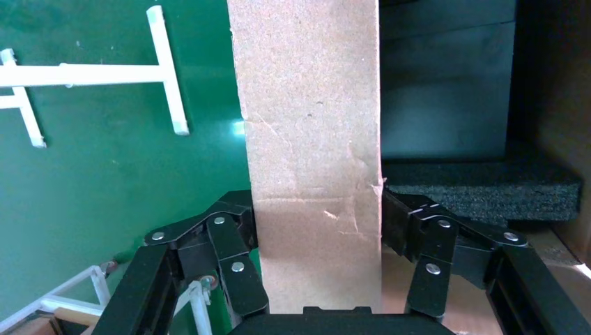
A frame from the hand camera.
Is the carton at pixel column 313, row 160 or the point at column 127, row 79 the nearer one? The carton at pixel column 313, row 160.
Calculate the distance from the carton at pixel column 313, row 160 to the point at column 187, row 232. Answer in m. Approx. 0.056 m.
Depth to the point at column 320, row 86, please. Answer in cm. Approx. 11.7 cm.
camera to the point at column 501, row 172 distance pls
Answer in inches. Approx. 14.9 in.
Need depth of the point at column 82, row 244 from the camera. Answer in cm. Approx. 197.5 cm.
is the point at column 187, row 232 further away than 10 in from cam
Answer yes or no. No.
